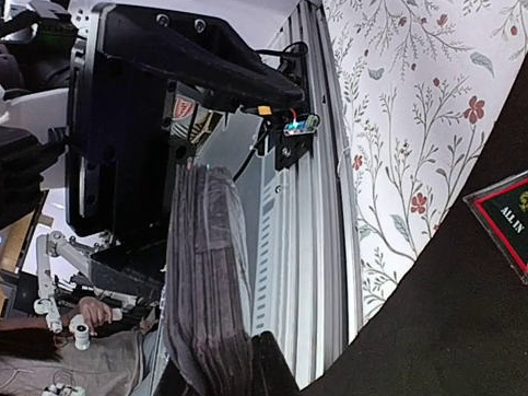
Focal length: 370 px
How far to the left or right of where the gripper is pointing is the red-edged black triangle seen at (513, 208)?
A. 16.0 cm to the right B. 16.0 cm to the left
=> A
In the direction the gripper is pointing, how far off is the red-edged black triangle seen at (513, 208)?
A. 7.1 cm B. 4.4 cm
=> A
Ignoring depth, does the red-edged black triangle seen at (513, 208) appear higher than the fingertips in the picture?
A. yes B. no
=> A
